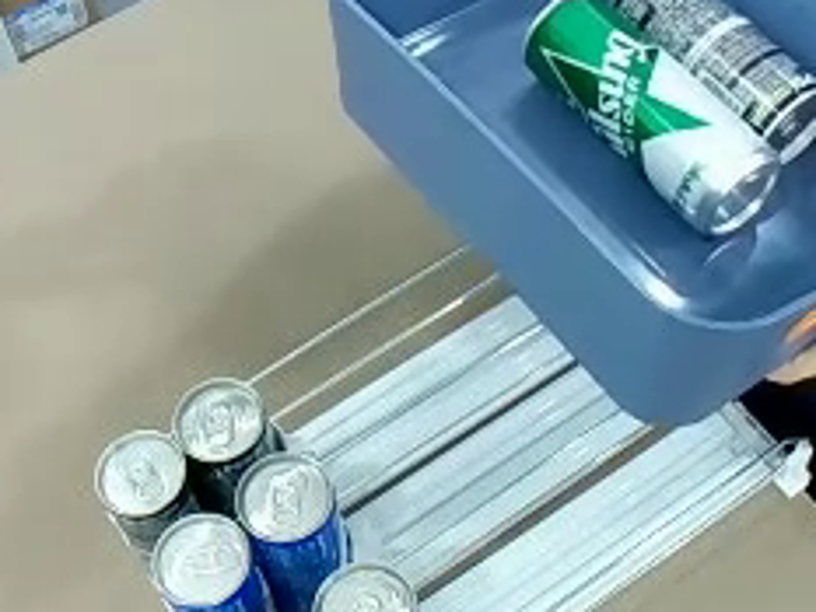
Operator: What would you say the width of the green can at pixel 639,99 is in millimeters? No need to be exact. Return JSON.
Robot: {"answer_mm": 49}
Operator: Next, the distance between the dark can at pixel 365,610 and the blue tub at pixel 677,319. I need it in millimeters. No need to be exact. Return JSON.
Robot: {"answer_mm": 233}
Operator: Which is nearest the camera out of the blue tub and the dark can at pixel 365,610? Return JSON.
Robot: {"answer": "blue tub"}
